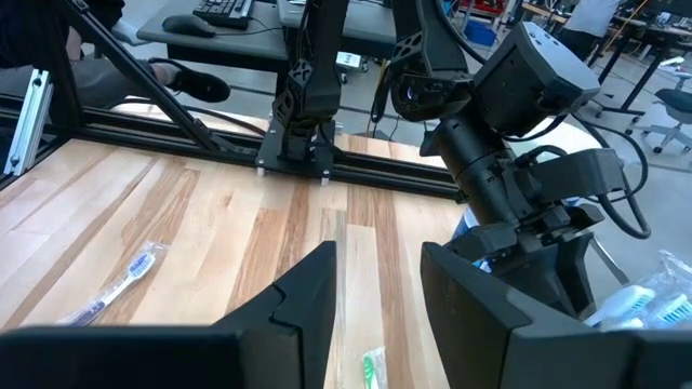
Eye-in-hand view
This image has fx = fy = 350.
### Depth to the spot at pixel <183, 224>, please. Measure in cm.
Approx. 46.2 centimeters

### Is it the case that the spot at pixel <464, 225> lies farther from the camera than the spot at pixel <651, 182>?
No

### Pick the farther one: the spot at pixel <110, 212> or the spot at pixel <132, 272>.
The spot at pixel <110, 212>

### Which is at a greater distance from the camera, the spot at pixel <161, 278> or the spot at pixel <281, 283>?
The spot at pixel <161, 278>

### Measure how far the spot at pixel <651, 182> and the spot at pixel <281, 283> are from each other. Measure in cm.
Approx. 393.2 centimeters

